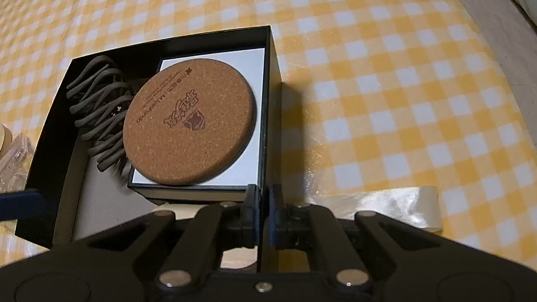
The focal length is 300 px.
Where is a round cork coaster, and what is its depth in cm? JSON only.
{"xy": [191, 118], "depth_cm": 19.5}
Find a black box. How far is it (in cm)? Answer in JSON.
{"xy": [58, 167], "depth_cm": 21.9}
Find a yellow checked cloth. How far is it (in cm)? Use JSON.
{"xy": [396, 94], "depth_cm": 24.3}
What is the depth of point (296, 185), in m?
0.220
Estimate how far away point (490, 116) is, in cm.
21.6
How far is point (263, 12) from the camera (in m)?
0.311
